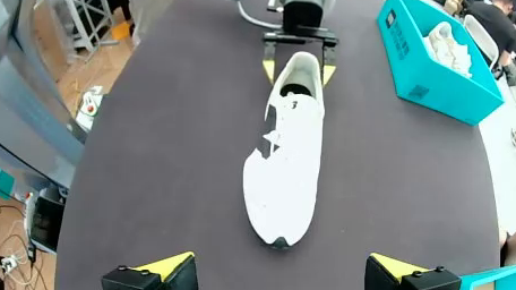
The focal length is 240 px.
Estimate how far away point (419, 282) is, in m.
0.067
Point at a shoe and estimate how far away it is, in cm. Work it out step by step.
Position in the image: (282, 167)
Endpoints: (257, 145), (320, 153)
Size in the image = √((320 - 257)² + (153 - 145)²) = 64 px
Physical size ≈ 8.9 cm
Distance from the camera = focal length · physical size / size in the image = 240 · 8.9 / 64 = 33.4 cm
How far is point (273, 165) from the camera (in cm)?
31.7
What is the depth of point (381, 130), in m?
0.453
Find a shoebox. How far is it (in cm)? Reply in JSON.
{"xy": [428, 84], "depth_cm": 43.7}
